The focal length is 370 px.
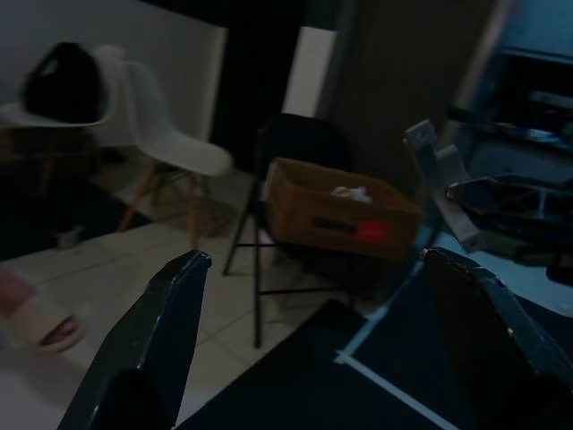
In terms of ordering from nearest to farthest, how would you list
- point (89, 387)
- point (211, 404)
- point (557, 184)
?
point (89, 387) < point (557, 184) < point (211, 404)

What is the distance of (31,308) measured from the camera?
842 mm

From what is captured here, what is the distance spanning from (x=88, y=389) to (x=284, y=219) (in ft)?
3.166

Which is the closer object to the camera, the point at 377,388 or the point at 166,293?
the point at 166,293

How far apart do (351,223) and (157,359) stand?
99.2 cm

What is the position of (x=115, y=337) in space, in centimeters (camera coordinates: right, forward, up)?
(-3.6, 7.3, -2.5)

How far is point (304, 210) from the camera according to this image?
1.004 metres

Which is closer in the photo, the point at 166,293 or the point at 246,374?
the point at 166,293

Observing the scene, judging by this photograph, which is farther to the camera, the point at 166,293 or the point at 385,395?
the point at 385,395

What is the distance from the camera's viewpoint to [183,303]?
0.086 m

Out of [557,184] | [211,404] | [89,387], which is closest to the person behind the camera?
[89,387]

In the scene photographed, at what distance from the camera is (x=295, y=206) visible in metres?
1.001

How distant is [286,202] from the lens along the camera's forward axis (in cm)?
102.7

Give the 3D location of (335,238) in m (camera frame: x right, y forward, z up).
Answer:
(0.124, 1.058, -0.081)

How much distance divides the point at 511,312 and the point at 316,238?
978 millimetres

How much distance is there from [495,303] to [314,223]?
95.2cm

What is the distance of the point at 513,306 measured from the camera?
0.076 metres

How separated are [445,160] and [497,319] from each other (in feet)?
0.493

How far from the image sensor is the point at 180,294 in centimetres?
8.4

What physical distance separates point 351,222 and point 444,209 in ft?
2.744

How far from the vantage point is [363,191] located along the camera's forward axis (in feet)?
3.790

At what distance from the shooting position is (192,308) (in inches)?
3.56

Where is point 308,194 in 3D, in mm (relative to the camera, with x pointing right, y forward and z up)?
(43, 987, 42)
